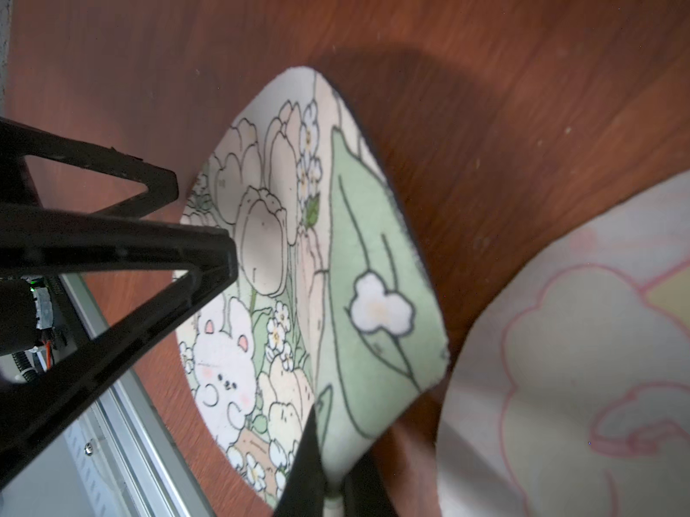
Q1. How much distance separates the camera from pixel <148, 225>? Reply in plain English.
A1. Roughly 0.081 metres.

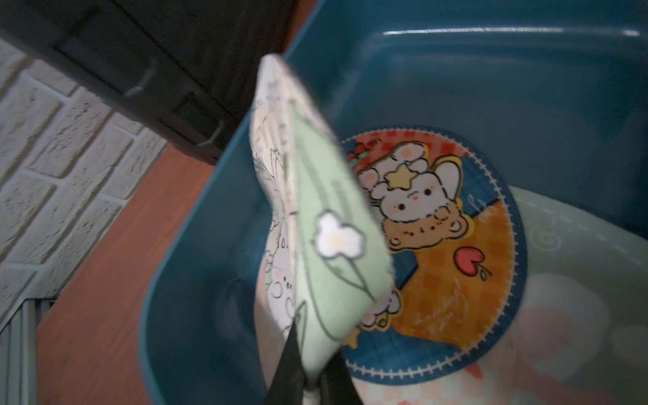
Q2. How much distance separates the camera from pixel <444, 316>? Reply in plain English.
A2. Roughly 0.144 metres.

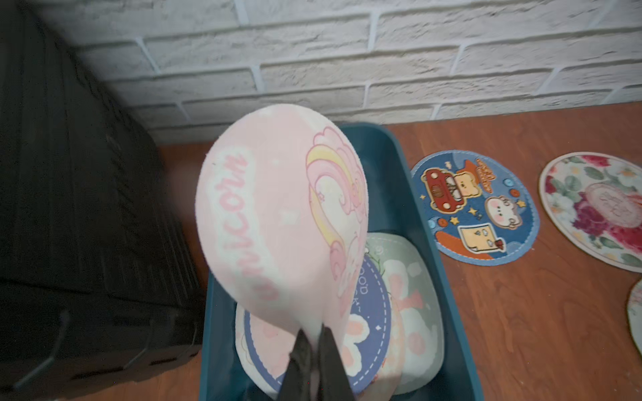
Q3. How much distance separates the camera from pixel <177, 144>? Reply in plain English.
A3. Roughly 0.434 metres.

